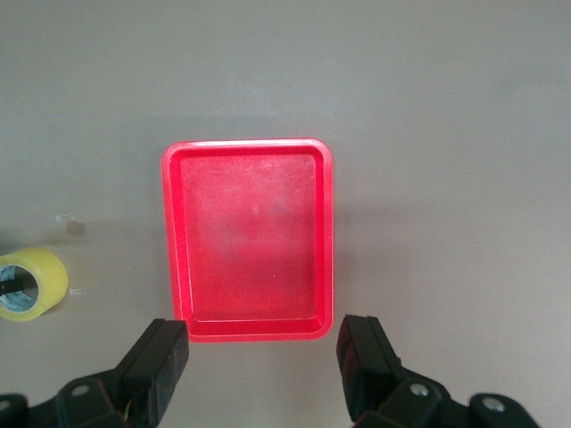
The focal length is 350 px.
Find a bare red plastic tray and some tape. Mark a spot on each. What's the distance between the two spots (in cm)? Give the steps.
Bare red plastic tray: pixel (248, 204), depth ≈ 57.0 cm
Tape: pixel (37, 263), depth ≈ 55.2 cm
Difference in the image plane ≈ 35.3 cm
Depth difference = 57.0 - 55.2 = 1.8 cm
Straight-line distance = √(difference in the image plane² + depth difference²) = √(35.3² + 1.8²) = 35.3 cm
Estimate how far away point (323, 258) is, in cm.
56.2
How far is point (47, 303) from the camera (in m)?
0.560
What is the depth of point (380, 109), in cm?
54.6
